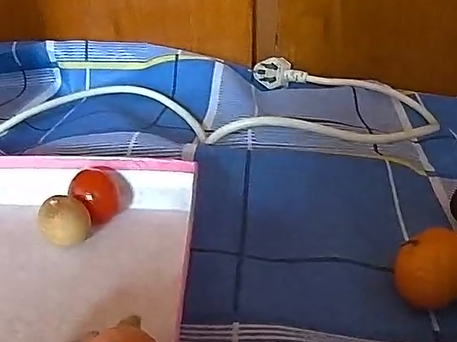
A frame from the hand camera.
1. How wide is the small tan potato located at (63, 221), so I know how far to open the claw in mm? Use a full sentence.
For the small tan potato located at (63, 221), the width is 27 mm.
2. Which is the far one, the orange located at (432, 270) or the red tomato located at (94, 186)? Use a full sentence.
Looking at the orange located at (432, 270) and the red tomato located at (94, 186), the one further back is the red tomato.
